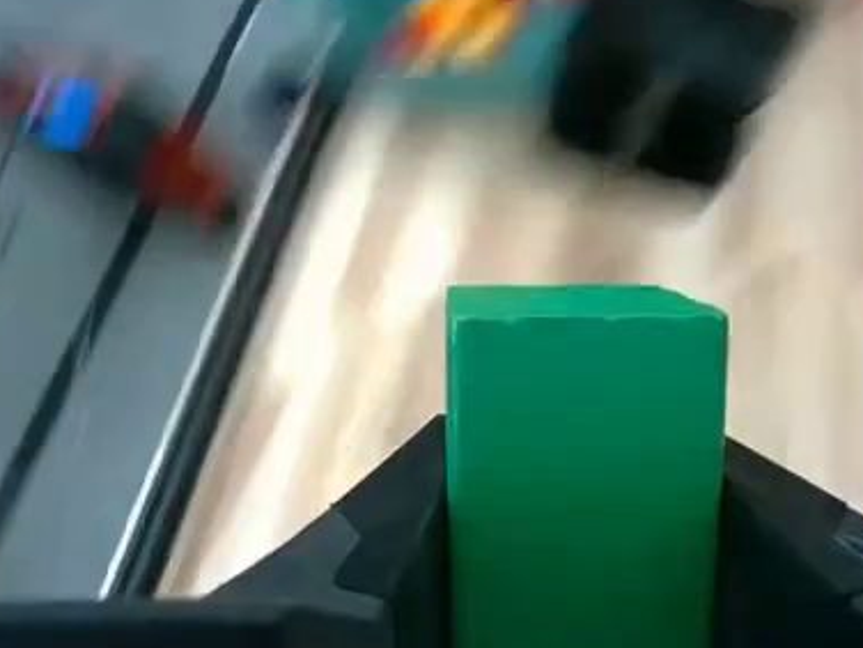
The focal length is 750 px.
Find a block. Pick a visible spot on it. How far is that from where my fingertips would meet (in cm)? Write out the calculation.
Where the fingertips would meet: at (569, 445), depth ≈ 11.0 cm
Block: at (588, 364), depth ≈ 7.7 cm
Forward = object depth - fingertip depth = 7.7 - 11.0 = -3.3 cm
Right of the fingertips ≈ -0.1 cm
Down from the fingertips ≈ -1.4 cm
Straight-line distance = √(forward² + right² + down²) = √((-3.3)² + (-0.1)² + (-1.4)²) = 3.6 cm
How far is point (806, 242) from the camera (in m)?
0.47
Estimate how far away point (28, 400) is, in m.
1.70
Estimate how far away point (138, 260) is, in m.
1.81
